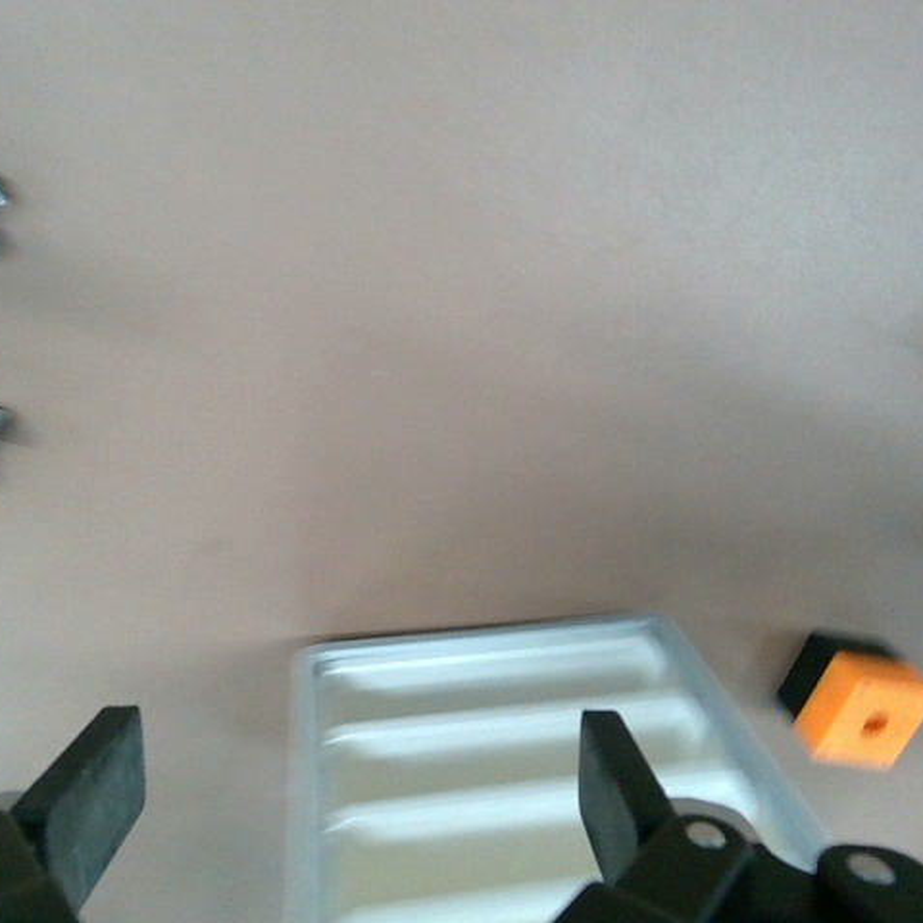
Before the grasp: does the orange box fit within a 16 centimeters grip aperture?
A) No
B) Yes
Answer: B)
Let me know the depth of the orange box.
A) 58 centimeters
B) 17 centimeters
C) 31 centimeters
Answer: A)
